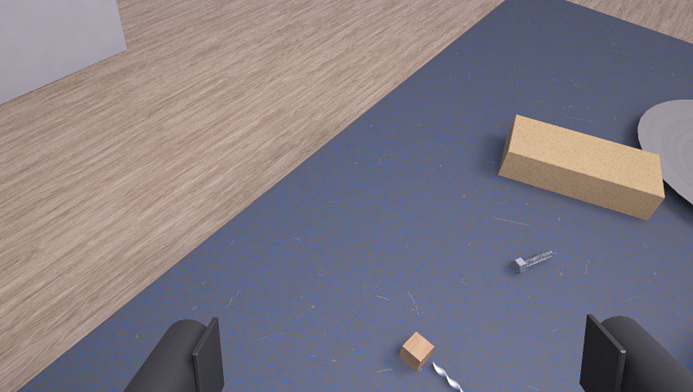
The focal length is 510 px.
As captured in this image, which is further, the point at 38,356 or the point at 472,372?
the point at 38,356

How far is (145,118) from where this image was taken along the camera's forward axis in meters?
1.503

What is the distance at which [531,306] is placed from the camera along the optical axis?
1.412 ft

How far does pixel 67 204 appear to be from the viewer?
1.242 metres

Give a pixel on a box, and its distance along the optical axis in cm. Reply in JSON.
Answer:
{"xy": [583, 167], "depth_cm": 51.4}

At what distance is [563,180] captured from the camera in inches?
20.54

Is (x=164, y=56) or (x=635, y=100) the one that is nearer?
(x=635, y=100)

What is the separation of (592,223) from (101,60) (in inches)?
65.08

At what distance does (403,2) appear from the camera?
7.343ft

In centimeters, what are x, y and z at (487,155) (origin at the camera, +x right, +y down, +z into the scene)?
(15.7, -4.5, 56.8)

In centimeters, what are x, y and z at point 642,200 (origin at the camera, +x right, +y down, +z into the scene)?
(29.4, 0.4, 50.5)

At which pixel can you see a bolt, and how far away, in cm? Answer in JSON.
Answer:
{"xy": [526, 262], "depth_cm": 45.2}

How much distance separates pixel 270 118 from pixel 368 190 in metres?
1.105

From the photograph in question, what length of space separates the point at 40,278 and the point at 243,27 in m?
1.211

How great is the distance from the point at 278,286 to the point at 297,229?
0.208 ft

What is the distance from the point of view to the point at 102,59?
168.4 centimetres

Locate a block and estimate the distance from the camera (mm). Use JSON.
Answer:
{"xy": [416, 351], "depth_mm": 372}

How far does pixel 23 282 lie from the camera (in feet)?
3.540

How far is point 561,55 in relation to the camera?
750mm

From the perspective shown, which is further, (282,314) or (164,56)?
(164,56)
